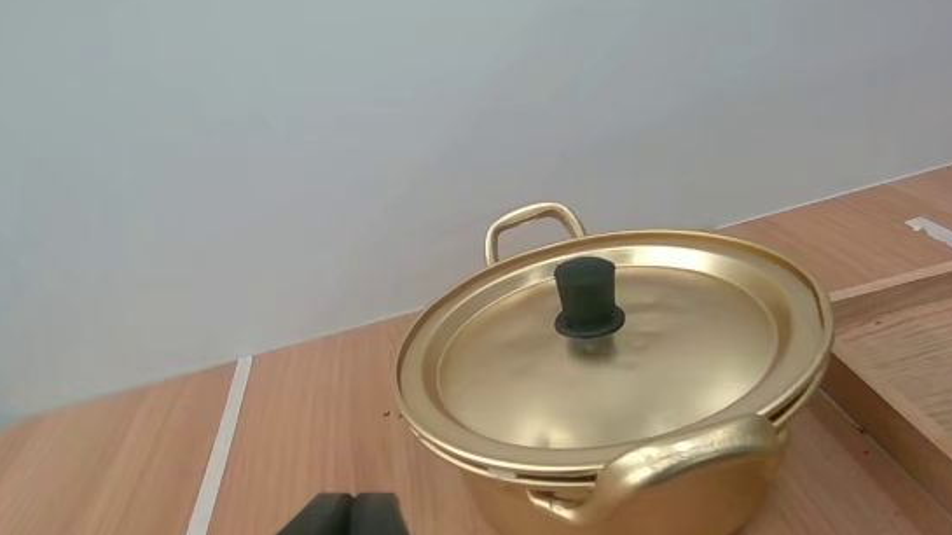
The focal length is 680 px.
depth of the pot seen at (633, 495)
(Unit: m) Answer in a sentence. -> The camera is separated from the pot seen at (633, 495) by 0.191 metres.
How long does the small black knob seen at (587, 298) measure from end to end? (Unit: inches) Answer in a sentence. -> In the real world, the longest dimension of the small black knob seen at (587, 298) is about 1.2 inches.
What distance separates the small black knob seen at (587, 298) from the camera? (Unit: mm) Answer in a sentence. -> In camera coordinates, the small black knob seen at (587, 298) has a depth of 259 millimetres.
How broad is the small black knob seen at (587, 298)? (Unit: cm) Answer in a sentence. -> Measured across, the small black knob seen at (587, 298) comes to 2.0 centimetres.
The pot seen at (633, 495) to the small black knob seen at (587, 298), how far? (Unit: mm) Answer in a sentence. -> The 3D distance between the pot seen at (633, 495) and the small black knob seen at (587, 298) comes to 91 millimetres.
